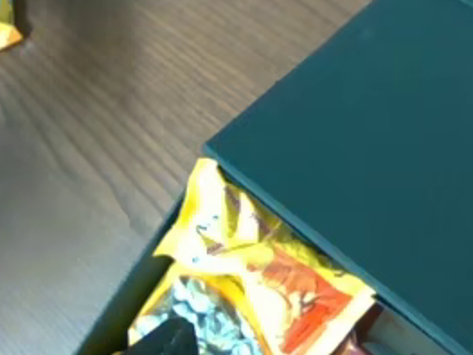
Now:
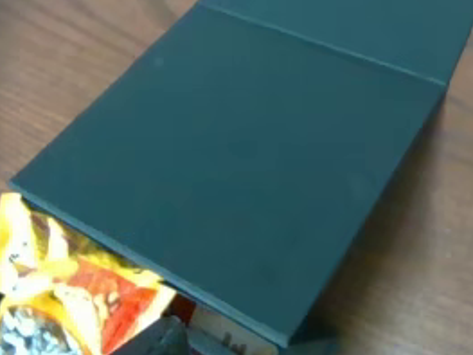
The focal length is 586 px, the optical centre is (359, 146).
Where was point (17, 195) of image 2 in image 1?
[212, 162]
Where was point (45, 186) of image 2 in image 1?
[243, 159]
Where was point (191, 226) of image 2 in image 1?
[411, 238]
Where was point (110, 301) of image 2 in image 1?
[305, 301]
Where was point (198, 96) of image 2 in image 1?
[413, 83]
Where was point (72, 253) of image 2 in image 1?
[264, 236]
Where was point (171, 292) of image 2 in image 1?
[370, 303]
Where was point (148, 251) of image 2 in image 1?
[360, 257]
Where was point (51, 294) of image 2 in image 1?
[232, 275]
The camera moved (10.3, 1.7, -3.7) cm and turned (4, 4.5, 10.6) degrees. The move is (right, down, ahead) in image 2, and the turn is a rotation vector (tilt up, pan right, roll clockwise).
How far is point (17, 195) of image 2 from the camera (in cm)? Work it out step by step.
In image 1: (212, 162)
Lens distortion: small
Corrected for the turn = (212, 162) rotated by (-4, -4.5, -10.6) degrees = (171, 236)
Shift in x = 171 - 17 = 154 px
Pixels from centre = 171 - 359 = -188 px
Depth = (focal length · move right - pixels from centre · move ahead) / shift = (586 · 10.3 - (-188) · (-3.7)) / 154 = (6035.8 - 695.6) / 154 = 5340.2 / 154 = 34.7 cm
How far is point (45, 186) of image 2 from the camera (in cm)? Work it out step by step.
In image 1: (243, 159)
Lens distortion: small
Corrected for the turn = (243, 159) rotated by (-4, -4.5, -10.6) degrees = (202, 226)
Shift in x = 202 - 45 = 157 px
Pixels from centre = 202 - 359 = -157 px
Depth = (focal length · move right - pixels from centre · move ahead) / shift = (586 · 10.3 - (-157) · (-3.7)) / 157 = (6035.8 - 580.9) / 157 = 5454.9 / 157 = 34.7 cm
